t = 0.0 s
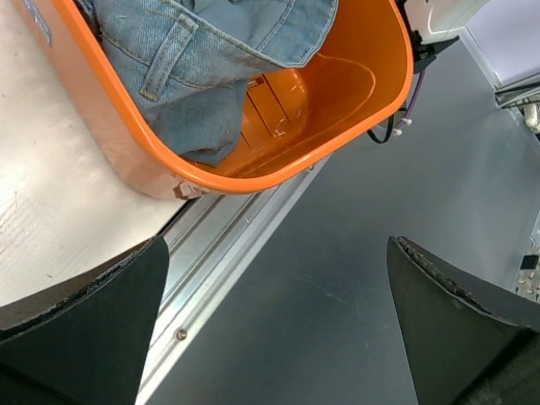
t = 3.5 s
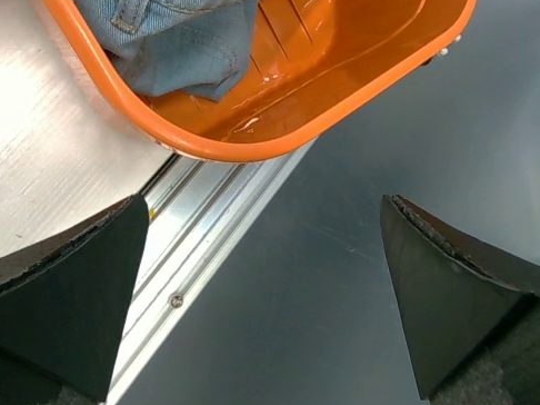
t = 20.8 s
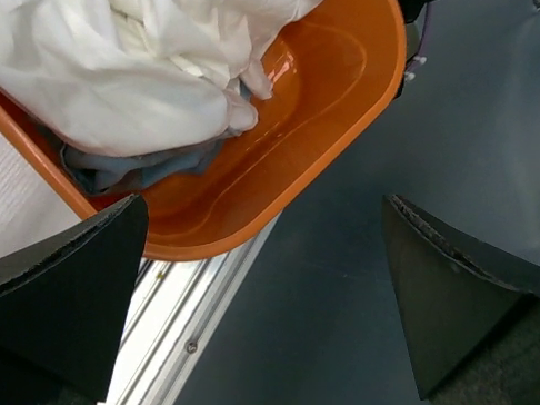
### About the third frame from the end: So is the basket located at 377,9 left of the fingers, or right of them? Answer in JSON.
{"estimate": "right"}

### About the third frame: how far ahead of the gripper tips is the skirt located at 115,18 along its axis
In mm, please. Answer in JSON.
{"estimate_mm": 139}

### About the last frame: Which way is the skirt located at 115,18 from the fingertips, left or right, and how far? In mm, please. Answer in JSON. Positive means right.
{"right_mm": -92}

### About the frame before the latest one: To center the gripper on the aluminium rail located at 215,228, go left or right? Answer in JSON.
{"estimate": "left"}

